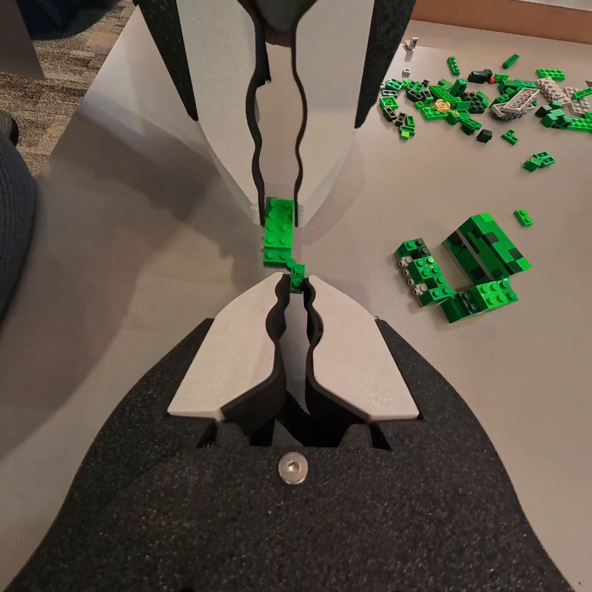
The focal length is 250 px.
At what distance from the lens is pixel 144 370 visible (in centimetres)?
15.1

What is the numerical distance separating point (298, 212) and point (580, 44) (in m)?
0.560

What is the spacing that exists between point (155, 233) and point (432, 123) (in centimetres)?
29.4

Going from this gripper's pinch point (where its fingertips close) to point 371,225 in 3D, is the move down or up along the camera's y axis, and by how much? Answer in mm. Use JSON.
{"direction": "up", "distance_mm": 49}

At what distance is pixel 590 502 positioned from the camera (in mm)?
144

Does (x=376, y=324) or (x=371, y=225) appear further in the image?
(x=371, y=225)

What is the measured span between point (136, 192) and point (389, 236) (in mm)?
208

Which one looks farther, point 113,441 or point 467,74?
point 467,74

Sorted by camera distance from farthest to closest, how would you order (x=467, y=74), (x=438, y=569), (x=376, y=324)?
(x=467, y=74) → (x=376, y=324) → (x=438, y=569)

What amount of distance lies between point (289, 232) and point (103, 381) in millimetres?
141

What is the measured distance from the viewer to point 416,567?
0.038 metres

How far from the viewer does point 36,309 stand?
0.159 metres

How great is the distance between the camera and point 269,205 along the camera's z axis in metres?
0.148

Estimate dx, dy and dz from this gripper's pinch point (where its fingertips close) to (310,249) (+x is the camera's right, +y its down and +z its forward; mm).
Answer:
(11, -26, 50)

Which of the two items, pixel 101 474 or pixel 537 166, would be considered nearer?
pixel 101 474

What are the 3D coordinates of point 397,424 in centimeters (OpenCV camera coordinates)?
(2.5, 3.2, 6.1)

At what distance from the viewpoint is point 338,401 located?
0.066 m

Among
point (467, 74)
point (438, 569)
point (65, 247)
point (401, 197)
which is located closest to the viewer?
point (438, 569)

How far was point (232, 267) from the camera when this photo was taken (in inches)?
7.17

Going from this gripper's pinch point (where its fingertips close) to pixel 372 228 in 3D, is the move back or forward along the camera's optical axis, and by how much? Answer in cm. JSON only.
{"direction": "forward", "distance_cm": 6.2}

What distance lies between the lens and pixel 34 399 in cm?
14.1

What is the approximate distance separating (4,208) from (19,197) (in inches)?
0.69

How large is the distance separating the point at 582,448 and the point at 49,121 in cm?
182.8

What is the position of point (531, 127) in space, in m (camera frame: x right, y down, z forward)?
(0.260, -0.186, 0.274)

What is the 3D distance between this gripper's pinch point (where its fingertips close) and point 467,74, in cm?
37.2

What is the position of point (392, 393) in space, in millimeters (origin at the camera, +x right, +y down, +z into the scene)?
(26, 27, 68)

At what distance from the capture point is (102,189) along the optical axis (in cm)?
19.8
